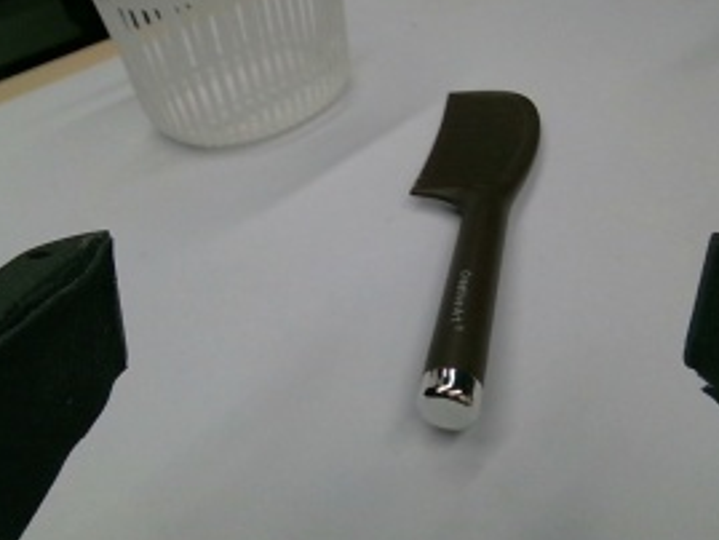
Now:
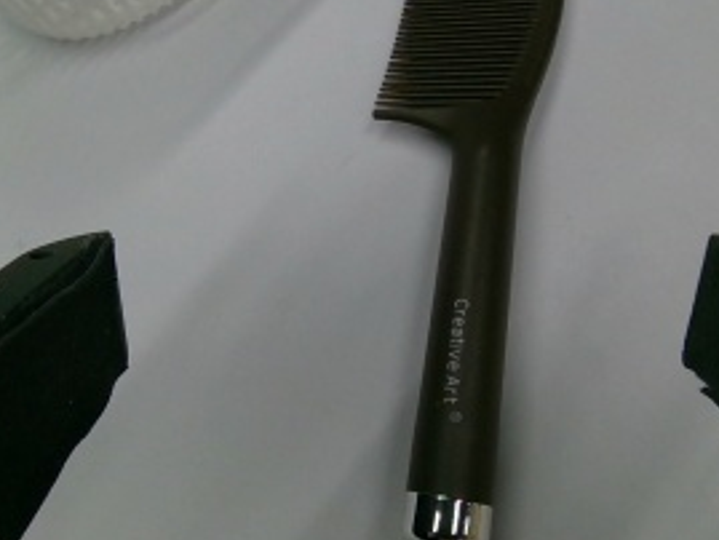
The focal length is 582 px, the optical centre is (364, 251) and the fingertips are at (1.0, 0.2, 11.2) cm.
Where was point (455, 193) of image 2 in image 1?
[462, 237]
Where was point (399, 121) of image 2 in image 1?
[427, 197]
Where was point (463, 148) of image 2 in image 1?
[468, 211]
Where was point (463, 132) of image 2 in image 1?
[469, 202]
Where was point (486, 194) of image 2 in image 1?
[484, 228]
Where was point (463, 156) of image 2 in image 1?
[468, 215]
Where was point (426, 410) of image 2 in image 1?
[439, 327]
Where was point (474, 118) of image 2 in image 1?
[476, 193]
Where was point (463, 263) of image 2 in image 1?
[468, 253]
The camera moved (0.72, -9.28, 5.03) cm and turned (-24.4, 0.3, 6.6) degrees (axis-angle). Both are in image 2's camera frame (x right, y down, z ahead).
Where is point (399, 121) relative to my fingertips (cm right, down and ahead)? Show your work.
Match in image 1: (427, 197)
Lens distortion: small
Corrected for the turn = (427, 197) rotated by (24.4, -0.3, -6.6) degrees = (410, -89)
Shift in y = -89 - 121 = -210 px
Pixels from centre = -89 - 251 = -340 px
Depth = (focal length * move down - pixels from centre * move ahead) / shift = (582 * (-9.28) - (-340) * 5.03) / (-210) = (-5400.96 - (-1710.2)) / (-210) = -3690.76 / (-210) = 17.6 cm
Right of the camera = (x - centre x) * depth / focal length = (399 - 364) * 17.6 / 582 = 1.1 cm
Down from the camera = (y - centre y) * depth / focal length = (121 - 251) * 17.6 / 582 = -3.9 cm
From the fingertips = (right, down, depth) - fingertips = (1.1, -3.9, 17.6) - (1.0, 0.2, 11.2) = (0.1, -4.1, 6.4) cm
Between the fingers? no
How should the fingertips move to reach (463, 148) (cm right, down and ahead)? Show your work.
Match in image 1: (468, 211)
Lens distortion: small
Corrected for the turn = (468, 211) rotated by (24.4, -0.3, -6.6) degrees = (457, -76)
Shift in y = -76 - 148 = -224 px
Pixels from centre = -76 - 251 = -327 px
Depth = (focal length * move down - pixels from centre * move ahead) / shift = (582 * (-9.28) - (-327) * 5.03) / (-224) = (-5400.96 - (-1644.81)) / (-224) = -3756.15 / (-224) = 16.8 cm
Right of the camera = (x - centre x) * depth / focal length = (463 - 364) * 16.8 / 582 = 2.9 cm
Down from the camera = (y - centre y) * depth / focal length = (148 - 251) * 16.8 / 582 = -3.0 cm
From the fingertips = (right, down, depth) - fingertips = (2.9, -3.0, 16.8) - (1.0, 0.2, 11.2) = (1.9, -3.2, 5.6) cm
Between the fingers? no
